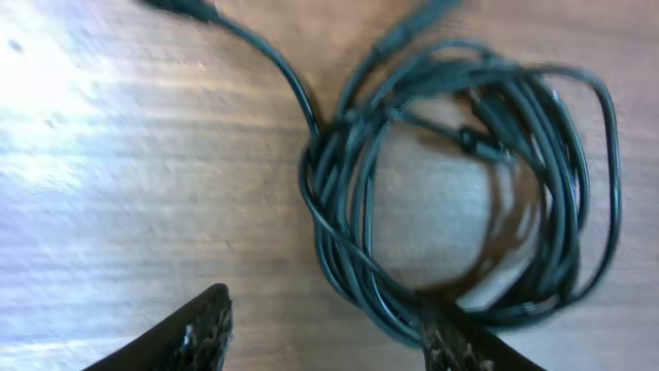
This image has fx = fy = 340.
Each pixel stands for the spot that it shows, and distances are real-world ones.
The direct distance between point x=144, y=337 and point x=283, y=111 works out to 8.8cm.
By my estimate, point x=283, y=111 is 12.7cm from the camera.
Depth comparison of point x=144, y=337 and point x=569, y=88: the farther is point x=569, y=88.
The camera sees point x=515, y=59 at a depth of 14.7cm.
